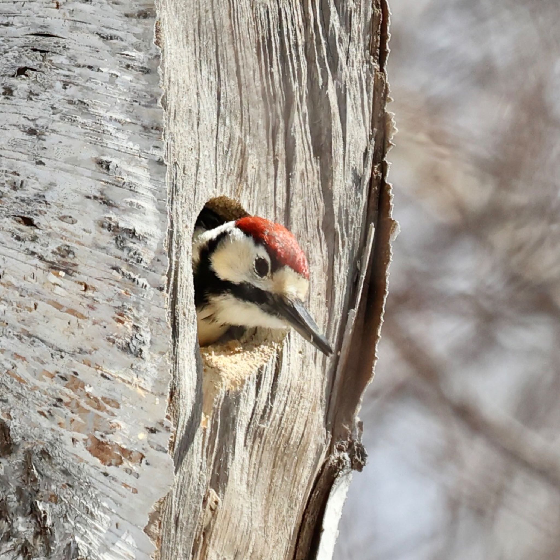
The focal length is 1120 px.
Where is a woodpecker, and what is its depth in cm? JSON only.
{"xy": [250, 277], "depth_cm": 38.5}
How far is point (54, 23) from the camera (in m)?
0.309
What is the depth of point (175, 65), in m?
0.323
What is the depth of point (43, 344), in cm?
29.2
